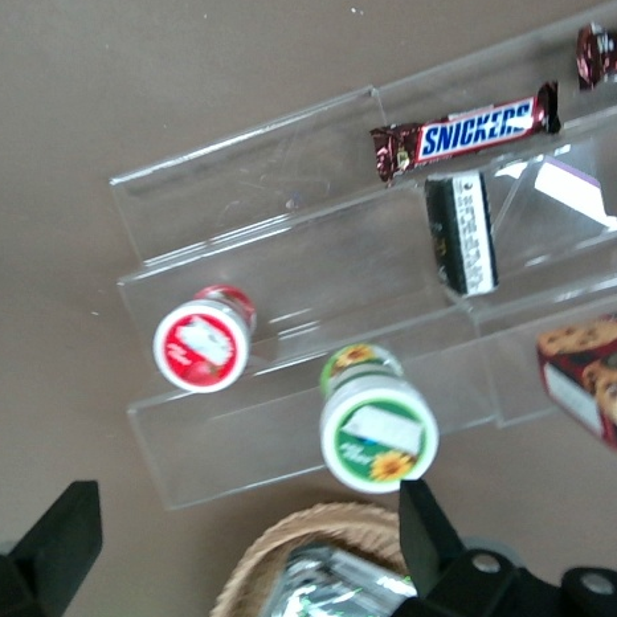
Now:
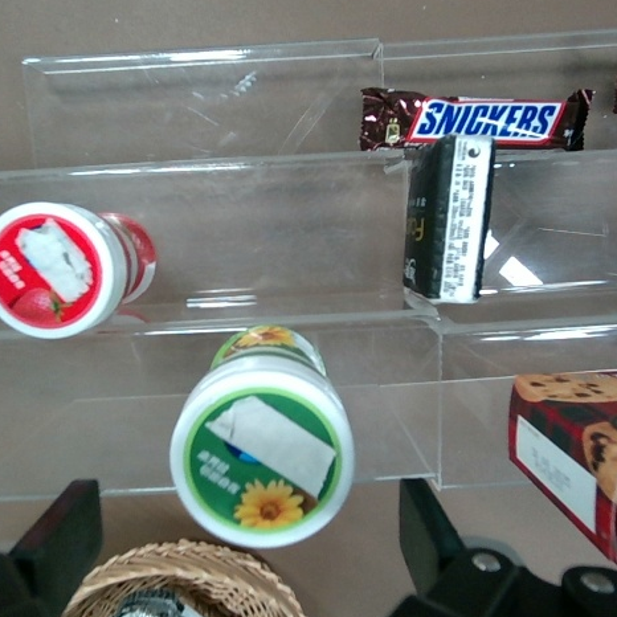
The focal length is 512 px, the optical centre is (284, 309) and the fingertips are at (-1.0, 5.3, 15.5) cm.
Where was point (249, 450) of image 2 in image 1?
[370, 437]
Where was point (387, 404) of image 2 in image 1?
[450, 376]
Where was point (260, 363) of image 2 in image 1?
[361, 384]
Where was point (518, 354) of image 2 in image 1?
[538, 313]
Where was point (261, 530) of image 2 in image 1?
[388, 481]
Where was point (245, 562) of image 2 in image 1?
[369, 510]
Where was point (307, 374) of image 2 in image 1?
[391, 381]
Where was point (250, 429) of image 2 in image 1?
[368, 425]
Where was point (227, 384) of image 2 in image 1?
[347, 404]
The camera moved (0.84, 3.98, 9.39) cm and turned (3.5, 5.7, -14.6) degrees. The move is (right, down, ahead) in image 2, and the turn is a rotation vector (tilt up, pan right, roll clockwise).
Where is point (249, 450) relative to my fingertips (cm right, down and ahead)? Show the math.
Match in image 1: (370, 437)
Lens distortion: small
Without the rotation = (370, 437) rotated by (-3.5, -5.7, 14.6) degrees = (281, 481)
Parallax in x = 281 - 249 = 32 px
Pixels from centre = 281 - 284 = -3 px
Depth = (focal length * move right - pixels from centre * move ahead) / parallax = (512 * 0.84 - (-3) * 9.39) / 32 = (430.08 - (-28.17)) / 32 = 458.25 / 32 = 14.3 cm
Right of the camera = (x - centre x) * depth / focal length = (249 - 284) * 14.3 / 512 = -1.0 cm
Down from the camera = (y - centre y) * depth / focal length = (450 - 309) * 14.3 / 512 = 3.9 cm
Offset = (right, down, depth) - fingertips = (-1.0, 3.9, 14.3) - (-1.0, 5.3, 15.5) = (0.0, -1.4, -1.2) cm
Between the fingers? maybe
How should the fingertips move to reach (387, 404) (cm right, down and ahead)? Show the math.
Match in image 1: (450, 376)
Lens distortion: small
Without the rotation = (450, 376) rotated by (-3.5, -5.7, 14.6) degrees = (372, 439)
Parallax in y = 439 - 404 = 35 px
Pixels from centre = 439 - 309 = 130 px
Depth = (focal length * move down - pixels from centre * move ahead) / parallax = (512 * 3.98 - 130 * 9.39) / 35 = (2037.76 - 1220.7) / 35 = 817.06 / 35 = 23.3 cm
Right of the camera = (x - centre x) * depth / focal length = (387 - 284) * 23.3 / 512 = 4.7 cm
Down from the camera = (y - centre y) * depth / focal length = (404 - 309) * 23.3 / 512 = 4.3 cm
Offset = (right, down, depth) - fingertips = (4.7, 4.3, 23.3) - (-1.0, 5.3, 15.5) = (5.7, -1.0, 7.8) cm
Between the fingers? no
